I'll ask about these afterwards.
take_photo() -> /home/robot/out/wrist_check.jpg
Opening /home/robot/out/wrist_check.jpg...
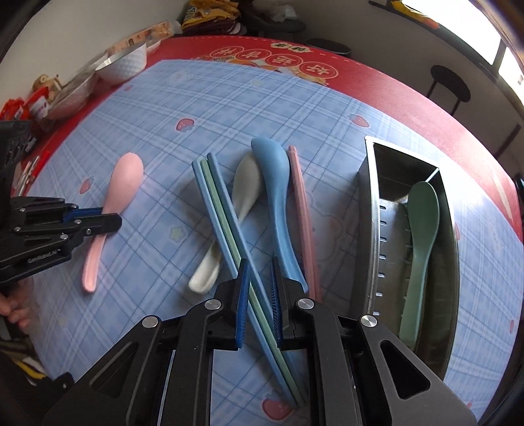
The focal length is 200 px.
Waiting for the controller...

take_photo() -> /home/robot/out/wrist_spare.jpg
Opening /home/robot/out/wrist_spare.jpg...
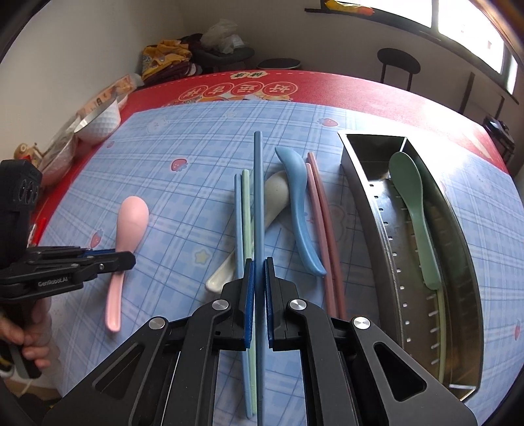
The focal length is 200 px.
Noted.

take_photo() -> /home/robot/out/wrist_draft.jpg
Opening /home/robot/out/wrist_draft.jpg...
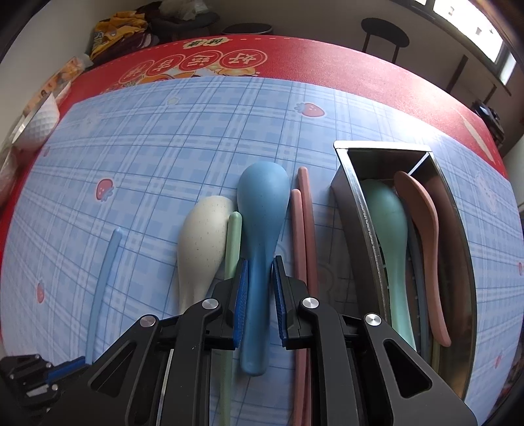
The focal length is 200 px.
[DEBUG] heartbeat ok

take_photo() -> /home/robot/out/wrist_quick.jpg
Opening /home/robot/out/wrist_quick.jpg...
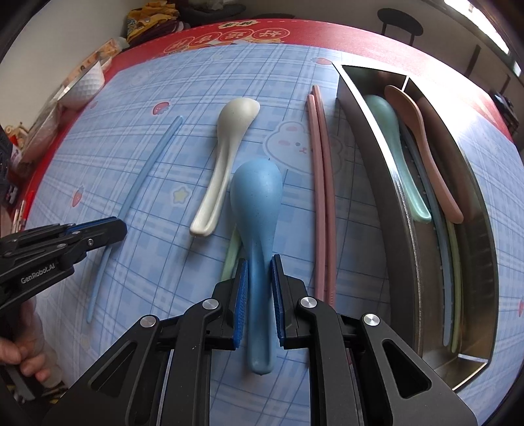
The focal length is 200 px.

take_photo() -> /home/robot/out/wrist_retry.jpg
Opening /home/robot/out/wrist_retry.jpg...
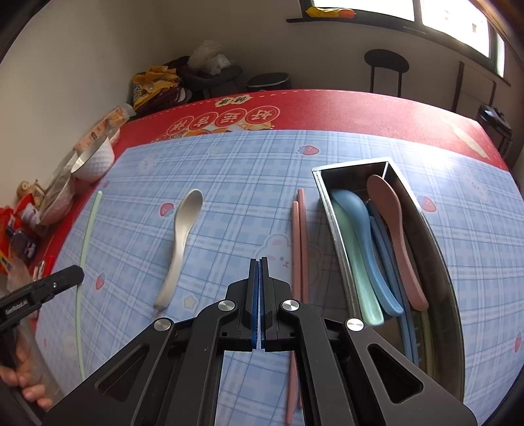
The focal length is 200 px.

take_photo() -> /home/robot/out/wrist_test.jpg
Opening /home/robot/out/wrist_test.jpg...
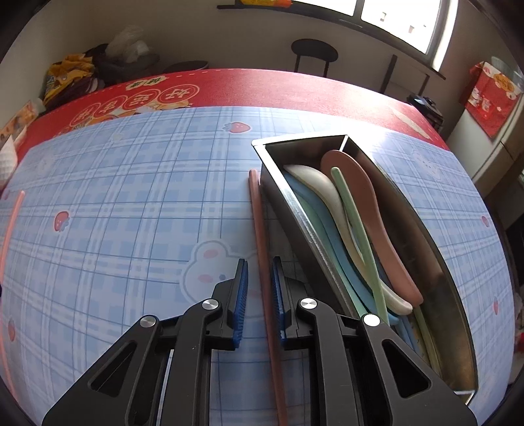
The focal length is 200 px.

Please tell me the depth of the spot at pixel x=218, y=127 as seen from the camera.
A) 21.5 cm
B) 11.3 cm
A

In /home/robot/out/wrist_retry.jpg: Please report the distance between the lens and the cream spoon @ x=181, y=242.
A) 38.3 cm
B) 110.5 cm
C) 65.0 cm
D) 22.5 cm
D

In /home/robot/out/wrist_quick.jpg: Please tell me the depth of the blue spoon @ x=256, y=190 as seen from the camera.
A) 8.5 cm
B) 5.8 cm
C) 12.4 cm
C

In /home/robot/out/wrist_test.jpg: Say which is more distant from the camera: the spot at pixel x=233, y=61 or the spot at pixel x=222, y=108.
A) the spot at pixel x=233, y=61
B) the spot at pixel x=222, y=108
A

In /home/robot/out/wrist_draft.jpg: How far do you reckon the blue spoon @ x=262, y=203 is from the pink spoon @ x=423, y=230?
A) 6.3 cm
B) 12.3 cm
B

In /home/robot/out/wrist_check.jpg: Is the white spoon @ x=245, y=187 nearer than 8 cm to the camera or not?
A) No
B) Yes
A

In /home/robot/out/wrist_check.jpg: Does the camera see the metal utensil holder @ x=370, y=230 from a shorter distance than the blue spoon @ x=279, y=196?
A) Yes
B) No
A

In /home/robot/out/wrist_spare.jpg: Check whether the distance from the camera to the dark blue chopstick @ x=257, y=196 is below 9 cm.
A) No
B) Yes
A

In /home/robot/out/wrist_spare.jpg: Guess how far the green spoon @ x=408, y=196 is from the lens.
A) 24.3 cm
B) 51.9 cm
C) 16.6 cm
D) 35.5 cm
C

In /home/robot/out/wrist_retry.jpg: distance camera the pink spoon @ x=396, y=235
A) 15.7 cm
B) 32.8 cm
A

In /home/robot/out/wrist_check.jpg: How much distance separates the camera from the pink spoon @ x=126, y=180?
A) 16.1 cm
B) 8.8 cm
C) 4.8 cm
A

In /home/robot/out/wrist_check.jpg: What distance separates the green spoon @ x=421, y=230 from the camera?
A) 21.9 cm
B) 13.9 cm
B

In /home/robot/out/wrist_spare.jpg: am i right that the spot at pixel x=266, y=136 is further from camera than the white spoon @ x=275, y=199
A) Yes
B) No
A

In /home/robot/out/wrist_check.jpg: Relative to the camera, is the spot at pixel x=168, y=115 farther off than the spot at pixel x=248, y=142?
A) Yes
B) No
A

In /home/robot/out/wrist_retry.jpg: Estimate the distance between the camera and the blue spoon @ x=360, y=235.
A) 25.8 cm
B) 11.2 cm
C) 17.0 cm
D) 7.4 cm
C

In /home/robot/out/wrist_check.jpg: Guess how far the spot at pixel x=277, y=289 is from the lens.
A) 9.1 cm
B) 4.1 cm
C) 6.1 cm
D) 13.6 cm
A

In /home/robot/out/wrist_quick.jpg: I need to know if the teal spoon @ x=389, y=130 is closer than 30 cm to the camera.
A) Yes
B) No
A

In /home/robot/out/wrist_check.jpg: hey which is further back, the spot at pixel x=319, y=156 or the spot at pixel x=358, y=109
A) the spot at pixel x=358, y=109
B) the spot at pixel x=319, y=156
A

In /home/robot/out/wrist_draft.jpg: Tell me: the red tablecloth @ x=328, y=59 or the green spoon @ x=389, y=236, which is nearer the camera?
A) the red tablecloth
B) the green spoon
B

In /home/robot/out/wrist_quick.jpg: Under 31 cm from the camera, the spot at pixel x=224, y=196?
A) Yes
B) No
A

